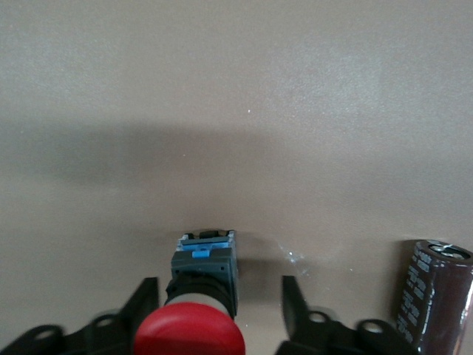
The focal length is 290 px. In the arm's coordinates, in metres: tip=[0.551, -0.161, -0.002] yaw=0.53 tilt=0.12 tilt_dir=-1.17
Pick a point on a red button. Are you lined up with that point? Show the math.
Red button: at (189, 331)
Going straight down, the gripper lands at: (221, 282)
Gap right in the image ≈ -0.005 m
Gap up in the image ≈ 0.026 m (measured parallel to the ground, though from here the point appears below the landing spot)
Image right, in the arm's axes = (cos(yaw), sin(yaw)) = (cos(0.53), sin(0.53)) = (0.863, 0.506)
Image up, in the arm's axes = (-sin(yaw), cos(yaw)) = (-0.506, 0.863)
Move = gap right * image right + gap up * image up = -0.005 * (0.863, 0.506) + 0.026 * (-0.506, 0.863) = (-0.017, 0.020) m
Target = tip + move = (0.551, -0.161) + (-0.017, 0.020) = (0.534, -0.141) m
Distance to move = sqrt((-0.017)^2 + 0.020^2) = 0.026 m
Lined up (within 0.02 m)? 0.026 >= 0.02, so no
